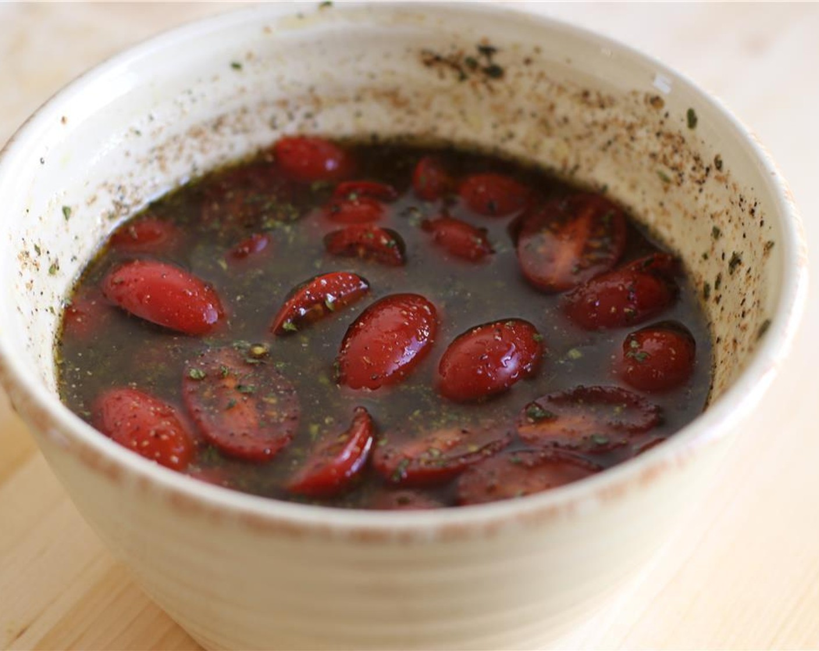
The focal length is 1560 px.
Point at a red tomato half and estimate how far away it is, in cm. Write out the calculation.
Pixel: (586, 418)
Opposite edges: (517, 422), (658, 412)
Size in pixels = √((658 - 517)² + (422 - 412)²) = 141 px
Physical size ≈ 3.1 cm
Depth = focal length · physical size / size in pixels = 1560 · 3.1 / 141 = 34.3 cm
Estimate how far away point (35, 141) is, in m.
0.362
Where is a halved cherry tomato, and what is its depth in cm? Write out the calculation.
Pixel: (520, 476)
Opposite edges: (458, 487), (598, 466)
Size in pixels = √((598 - 458)² + (487 - 466)²) = 142 px
Physical size ≈ 3.0 cm
Depth = focal length · physical size / size in pixels = 1560 · 3.0 / 142 = 33.0 cm
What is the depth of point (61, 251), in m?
0.383
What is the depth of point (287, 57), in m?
0.427
